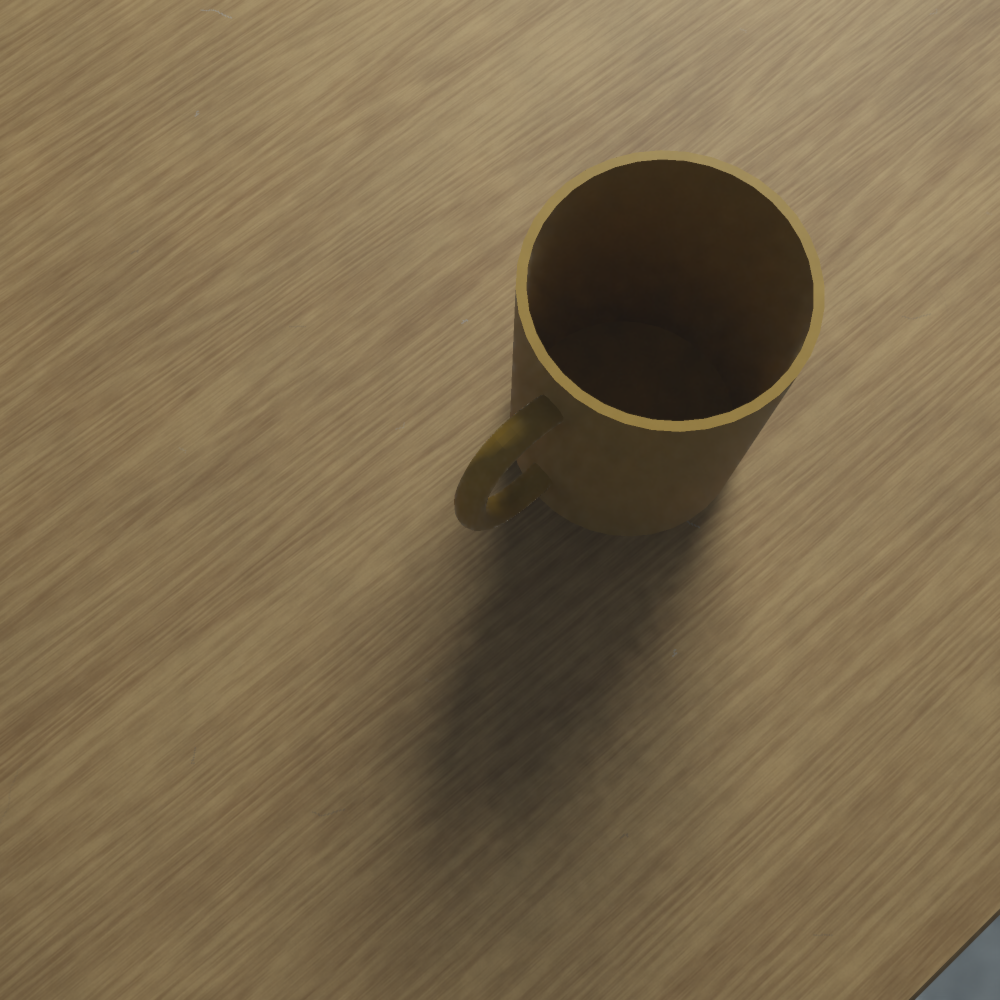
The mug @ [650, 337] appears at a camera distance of 44 cm.
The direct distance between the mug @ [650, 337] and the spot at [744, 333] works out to 5 cm.
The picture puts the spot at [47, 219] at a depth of 45 cm.
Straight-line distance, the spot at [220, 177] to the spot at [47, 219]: 7 cm.
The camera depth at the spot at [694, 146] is 46 cm.
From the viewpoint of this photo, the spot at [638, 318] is 43 cm away.
